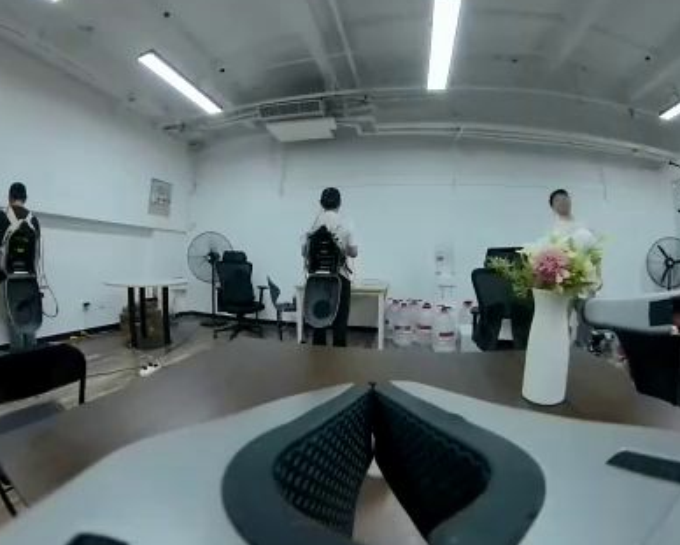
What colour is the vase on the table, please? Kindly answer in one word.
White
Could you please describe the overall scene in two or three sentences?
This is a wide-angle view of a plain indoor room with pale walls, strip lights on the ceiling and a brown table in front of the camera, where a vase of flowers stands. Three people are standing further back, and at least two of them have equipment on their backs. Chairs, tables, fans and a group of large bottles can also be seen around the room.
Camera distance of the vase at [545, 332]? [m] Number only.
0.42
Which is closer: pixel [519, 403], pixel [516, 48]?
pixel [519, 403]
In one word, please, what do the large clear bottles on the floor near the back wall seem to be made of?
Plastic
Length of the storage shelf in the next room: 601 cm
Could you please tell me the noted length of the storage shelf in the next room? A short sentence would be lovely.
The storage shelf in the next room is noted as 601 cm long.
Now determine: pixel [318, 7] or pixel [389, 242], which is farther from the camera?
pixel [389, 242]
